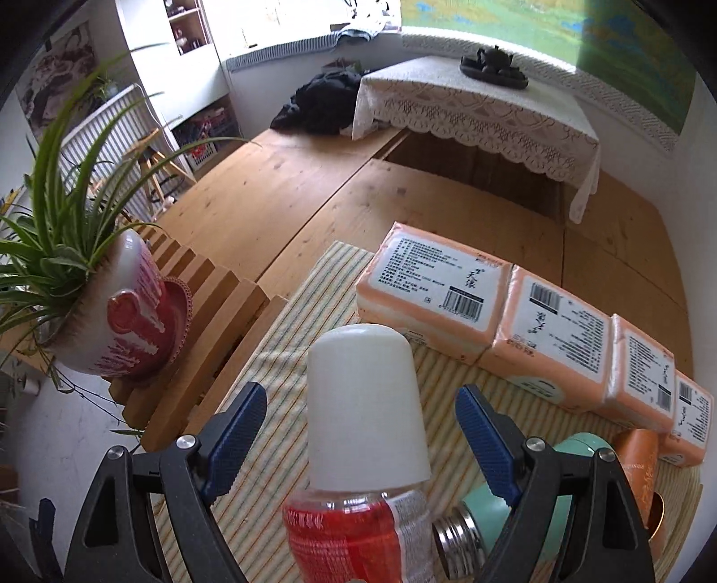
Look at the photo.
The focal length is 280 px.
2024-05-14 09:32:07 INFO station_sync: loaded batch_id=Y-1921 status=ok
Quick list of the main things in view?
Potted plant, white-capped bottle, orange packs, green flask, lace-covered table
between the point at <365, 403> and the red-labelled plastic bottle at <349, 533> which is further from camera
point at <365, 403>
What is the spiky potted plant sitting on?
A slatted wooden surface
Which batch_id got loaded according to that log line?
The loaded batch_id is Y-1921.
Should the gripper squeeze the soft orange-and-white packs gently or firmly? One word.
Gently
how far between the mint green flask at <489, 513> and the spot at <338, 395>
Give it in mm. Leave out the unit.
112
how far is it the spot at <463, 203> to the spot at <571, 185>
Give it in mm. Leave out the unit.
351
